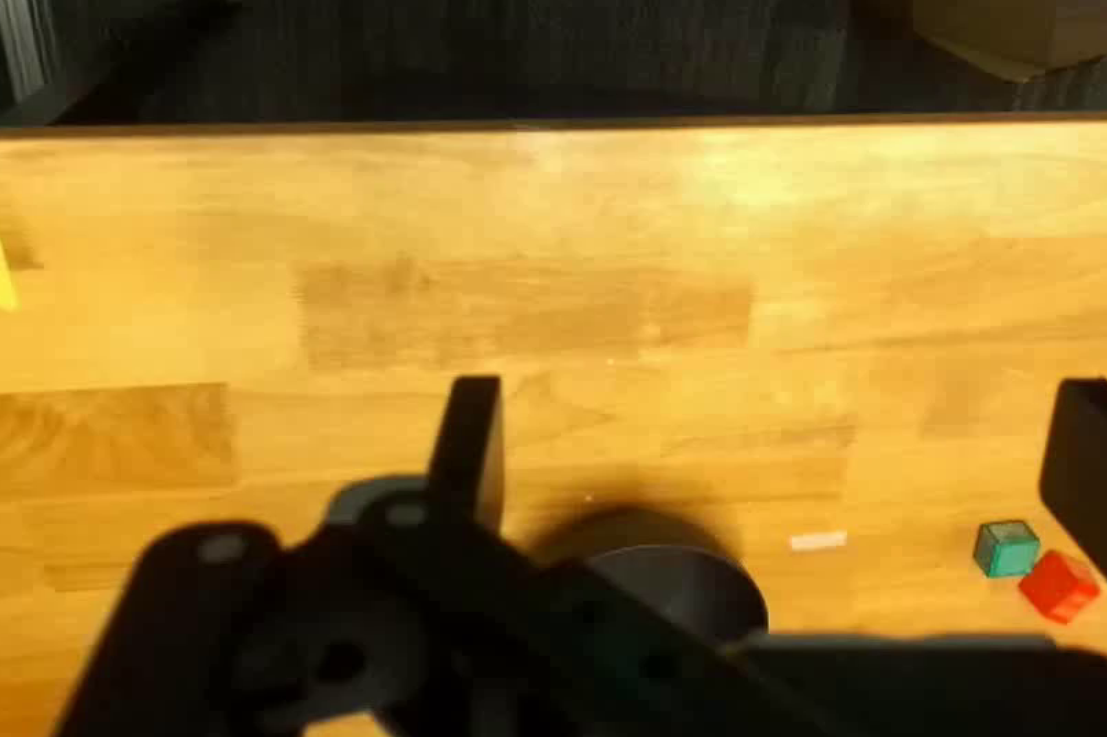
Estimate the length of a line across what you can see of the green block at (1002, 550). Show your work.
True size ≈ 4.7 cm
Edges: (974, 550), (1041, 550)
Size in pixels = 1041 − 974 = 67 px
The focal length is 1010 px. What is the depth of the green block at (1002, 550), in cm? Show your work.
Depth = focal length × true size ÷ size in pixels = 1010 × 4.7 ÷ 67 = 70.9 cm
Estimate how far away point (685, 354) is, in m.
0.614
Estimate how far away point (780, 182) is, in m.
0.572
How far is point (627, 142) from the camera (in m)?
0.550
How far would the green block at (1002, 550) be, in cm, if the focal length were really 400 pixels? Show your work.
Depth = focal length × true size ÷ size in pixels = 400 × 4.7 ÷ 67 = 28.1 cm
